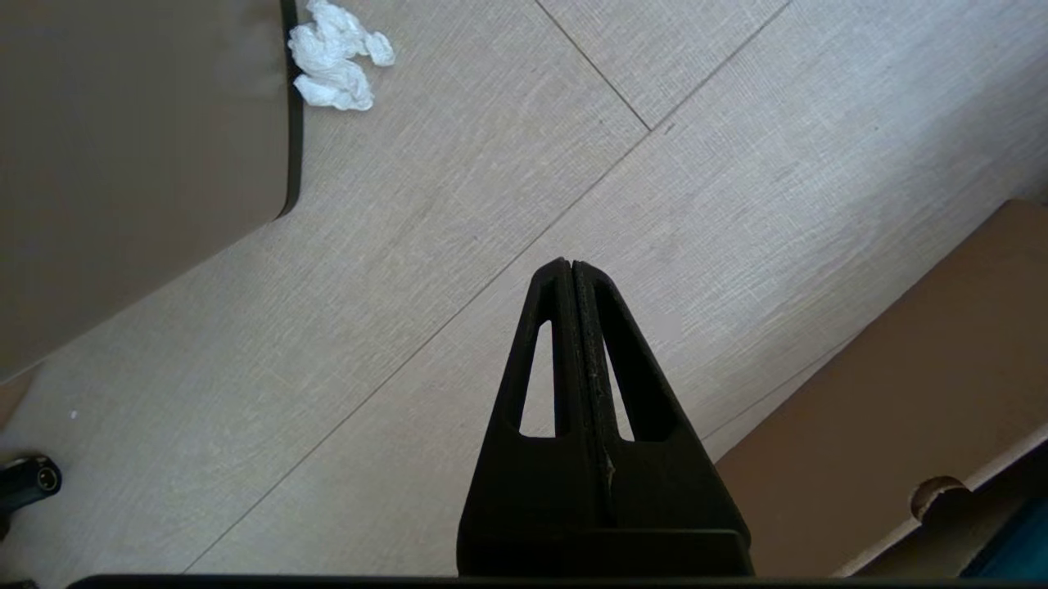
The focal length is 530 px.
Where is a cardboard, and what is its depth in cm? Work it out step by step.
Location: (922, 407)
Opposite edges: (855, 338), (984, 482)
Size in the image = √((984 − 855)² + (482 − 338)²) = 193 px
Real size ≈ 12.1 cm
Distance from the camera = focal length × real size / size in the image = 530 × 12.1 / 193 = 33.2 cm
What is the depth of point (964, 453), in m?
0.279
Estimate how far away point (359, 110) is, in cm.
31.5
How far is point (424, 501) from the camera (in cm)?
44.4
